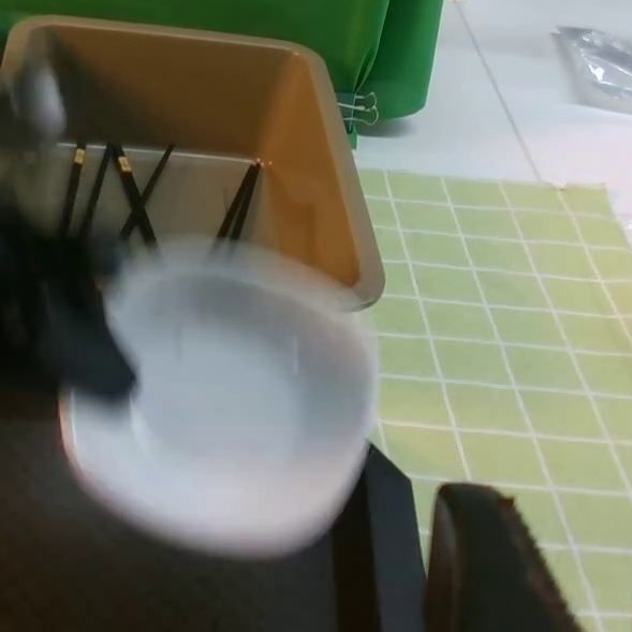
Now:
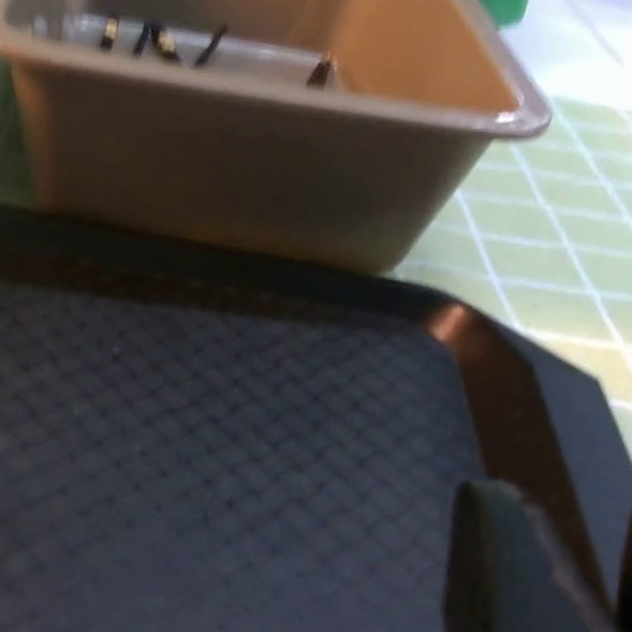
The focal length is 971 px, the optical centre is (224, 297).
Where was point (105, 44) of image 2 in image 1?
[75, 168]
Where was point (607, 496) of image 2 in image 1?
[387, 582]
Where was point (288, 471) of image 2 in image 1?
[196, 559]
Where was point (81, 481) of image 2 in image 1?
[57, 577]
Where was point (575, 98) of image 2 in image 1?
[464, 176]
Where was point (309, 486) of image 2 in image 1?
[209, 569]
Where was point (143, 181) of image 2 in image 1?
hidden
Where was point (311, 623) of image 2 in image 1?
out of view
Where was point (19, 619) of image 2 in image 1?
out of view
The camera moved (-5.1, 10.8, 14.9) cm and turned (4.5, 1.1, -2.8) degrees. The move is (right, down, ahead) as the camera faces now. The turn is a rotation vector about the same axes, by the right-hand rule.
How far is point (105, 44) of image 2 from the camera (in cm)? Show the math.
In image 1: (75, 168)
Lens distortion: small
Without the rotation = (75, 168) rotated by (-4.5, -1.1, 2.8) degrees = (62, 237)
Disparity in y = 237 − 44 = 193 px
Pixels from centre = 237 − 297 = -60 px
Depth = (focal length × move down − pixels from centre × move ahead) / disparity = (971 × 10.8 − (-60) × 14.9) / 193 = (10486.8 − (-894)) / 193 = 11380.8 / 193 = 59.0 cm
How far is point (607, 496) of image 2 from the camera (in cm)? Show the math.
In image 1: (387, 582)
Lens distortion: small
Without the rotation = (387, 582) rotated by (-4.5, -1.1, 2.8) degrees = (356, 673)
Disparity in x = 356 − 607 = -251 px
Pixels from centre = 356 − 224 = 132 px
Depth = (focal length × move right − pixels from centre × move ahead) / disparity = (971 × (-5.1) − 132 × 14.9) / (-251) = (-4952.1 − 1966.8) / (-251) = -6918.9 / (-251) = 27.6 cm
